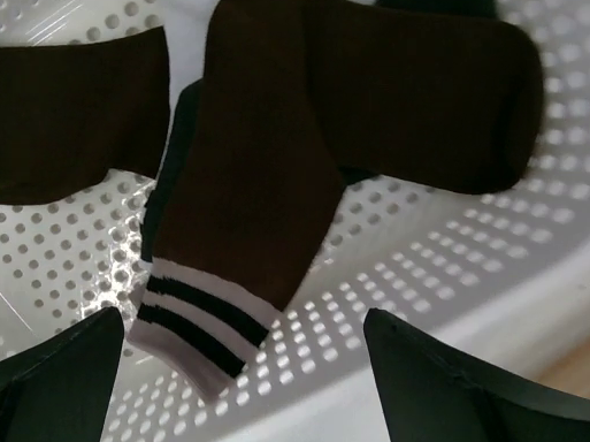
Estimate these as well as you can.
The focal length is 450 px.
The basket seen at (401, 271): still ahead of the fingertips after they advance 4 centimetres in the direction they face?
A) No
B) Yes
B)
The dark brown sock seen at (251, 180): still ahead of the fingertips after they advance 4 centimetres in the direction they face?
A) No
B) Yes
B)
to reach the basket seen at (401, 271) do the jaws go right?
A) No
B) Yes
B)
